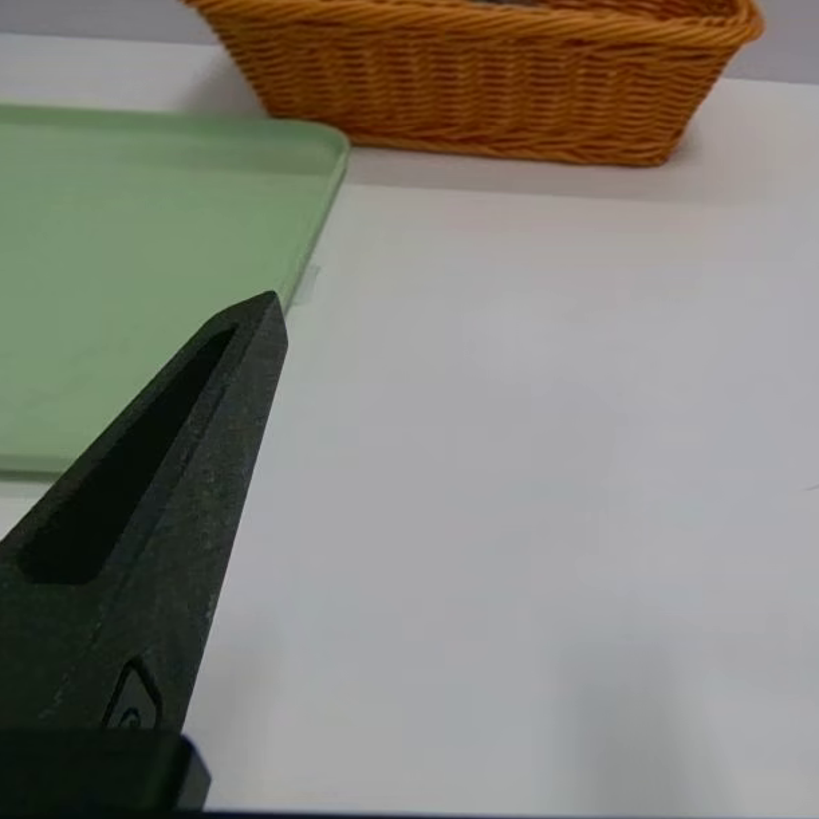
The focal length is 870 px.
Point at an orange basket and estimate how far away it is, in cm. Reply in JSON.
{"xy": [444, 38], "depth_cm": 41.6}
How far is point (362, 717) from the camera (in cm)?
21.1
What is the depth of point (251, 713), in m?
0.209
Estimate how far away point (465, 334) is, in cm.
34.3
